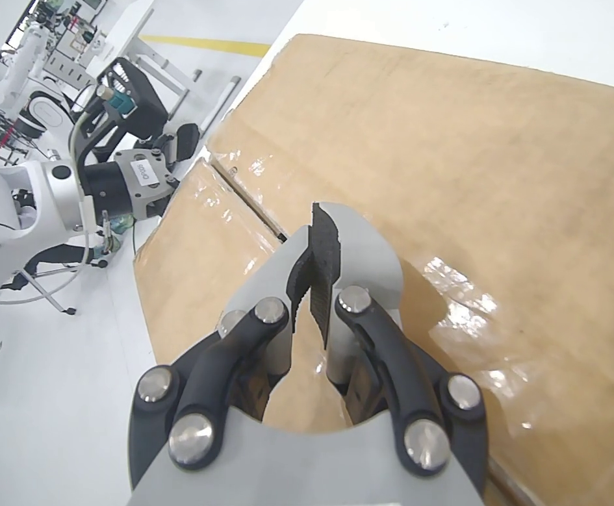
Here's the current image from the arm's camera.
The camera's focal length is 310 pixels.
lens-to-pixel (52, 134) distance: 1742 mm
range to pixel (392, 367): 71 mm
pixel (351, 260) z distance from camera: 96 mm
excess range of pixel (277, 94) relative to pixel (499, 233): 110 mm
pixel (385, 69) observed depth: 154 mm
